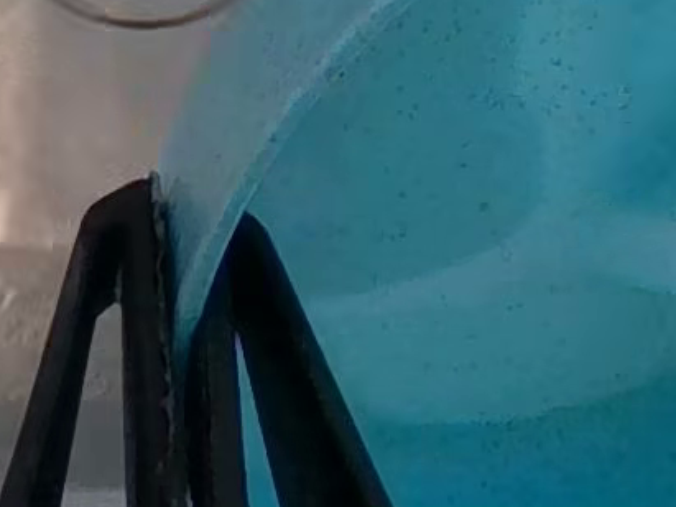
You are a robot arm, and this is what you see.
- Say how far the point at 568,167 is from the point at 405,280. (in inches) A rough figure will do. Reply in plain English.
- The point at 568,167 and the point at 405,280 are 1 inch apart.
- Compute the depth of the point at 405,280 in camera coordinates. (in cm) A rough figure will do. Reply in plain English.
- The depth of the point at 405,280 is 17 centimeters.
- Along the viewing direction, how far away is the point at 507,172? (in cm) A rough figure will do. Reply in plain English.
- In camera coordinates, the point at 507,172 has a depth of 17 centimeters.
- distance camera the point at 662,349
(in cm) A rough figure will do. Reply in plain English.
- The depth of the point at 662,349 is 18 centimeters.
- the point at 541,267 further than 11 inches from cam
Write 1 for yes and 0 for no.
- 0
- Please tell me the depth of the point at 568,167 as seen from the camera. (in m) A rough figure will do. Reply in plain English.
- The range from the camera to the point at 568,167 is 0.17 meters.
